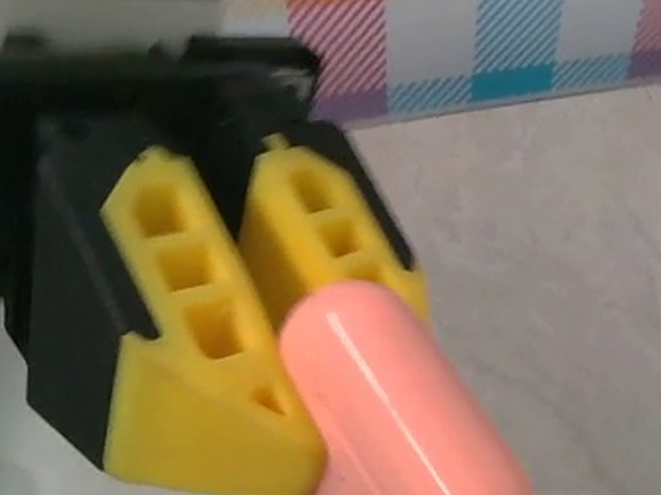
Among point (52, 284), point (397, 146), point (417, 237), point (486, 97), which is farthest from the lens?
point (486, 97)

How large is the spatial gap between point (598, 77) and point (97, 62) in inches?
28.99

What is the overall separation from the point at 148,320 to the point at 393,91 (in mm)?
668

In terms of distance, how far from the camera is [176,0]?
17.2 cm

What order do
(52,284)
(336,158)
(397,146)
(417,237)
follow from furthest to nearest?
(397,146)
(417,237)
(336,158)
(52,284)

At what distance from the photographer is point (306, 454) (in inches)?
4.99

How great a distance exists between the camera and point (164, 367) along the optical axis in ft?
0.40

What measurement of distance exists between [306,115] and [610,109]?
584 millimetres

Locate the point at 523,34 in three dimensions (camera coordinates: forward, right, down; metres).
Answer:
(0.753, 0.187, -0.205)

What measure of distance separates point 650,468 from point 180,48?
1.180ft

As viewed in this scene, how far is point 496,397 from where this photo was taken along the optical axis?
0.46m

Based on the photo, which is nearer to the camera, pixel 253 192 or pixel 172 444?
pixel 172 444

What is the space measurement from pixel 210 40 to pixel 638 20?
69.9 cm

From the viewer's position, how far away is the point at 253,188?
0.528ft

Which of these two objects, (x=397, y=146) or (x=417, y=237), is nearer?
(x=417, y=237)

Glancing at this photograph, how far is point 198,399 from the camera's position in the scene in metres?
0.12

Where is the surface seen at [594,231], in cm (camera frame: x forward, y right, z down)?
(56.9, 19.9, -1.2)

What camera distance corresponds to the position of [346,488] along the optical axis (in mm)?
126

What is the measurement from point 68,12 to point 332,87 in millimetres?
601

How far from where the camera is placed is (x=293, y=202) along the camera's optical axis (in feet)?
0.52

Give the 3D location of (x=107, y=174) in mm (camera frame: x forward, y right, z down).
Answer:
(139, -38, -12)

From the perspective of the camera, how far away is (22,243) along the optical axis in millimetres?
171

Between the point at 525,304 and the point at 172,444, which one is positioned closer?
the point at 172,444
